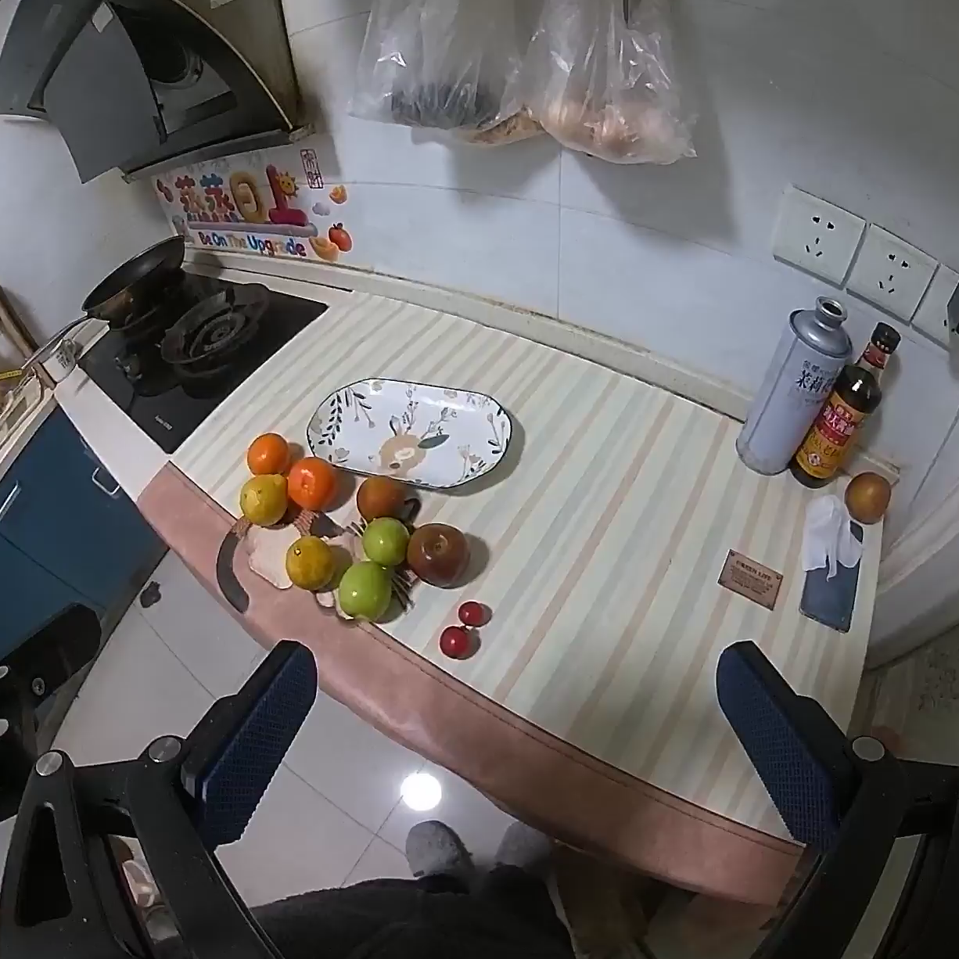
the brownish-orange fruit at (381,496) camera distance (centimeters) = 52.3
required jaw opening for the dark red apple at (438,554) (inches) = 2.6
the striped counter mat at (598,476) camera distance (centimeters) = 58.9
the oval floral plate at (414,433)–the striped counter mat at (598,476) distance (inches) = 9.6
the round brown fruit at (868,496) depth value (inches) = 19.8
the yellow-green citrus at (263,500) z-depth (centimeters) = 52.4
